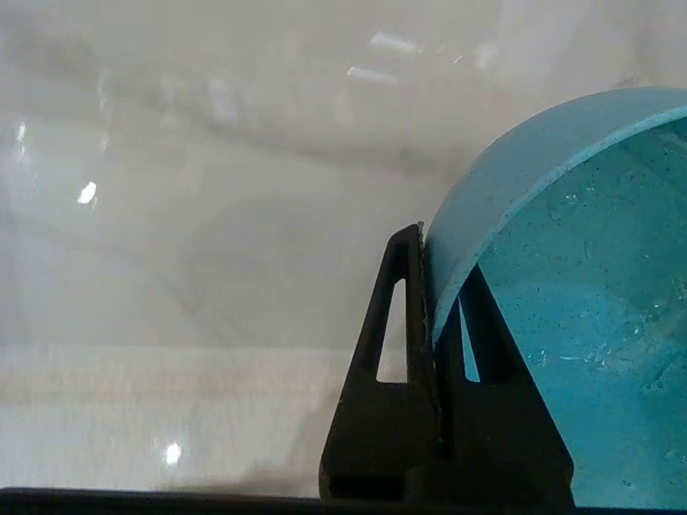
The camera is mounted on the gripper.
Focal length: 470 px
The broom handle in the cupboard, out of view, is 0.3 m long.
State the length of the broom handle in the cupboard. 0.3 m
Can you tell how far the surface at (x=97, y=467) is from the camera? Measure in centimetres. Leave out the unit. 39.3
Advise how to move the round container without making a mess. Grip its rim firmly and keep it level, as it looks wet inside.
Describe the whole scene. A black two-fingered gripper is closed around the rim of a blue bowl-like container at the right. The container's inside looks wet, with small droplets or bubbles and dark specks. Behind it is a glossy, pale surface with faint grey veining and bright reflections.
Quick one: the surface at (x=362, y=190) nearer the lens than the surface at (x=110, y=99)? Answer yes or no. No
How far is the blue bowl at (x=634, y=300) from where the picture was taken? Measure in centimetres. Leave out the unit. 15.3
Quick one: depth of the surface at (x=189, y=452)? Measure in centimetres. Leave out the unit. 42.1
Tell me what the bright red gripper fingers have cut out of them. The fingers are black, with elongated openings.
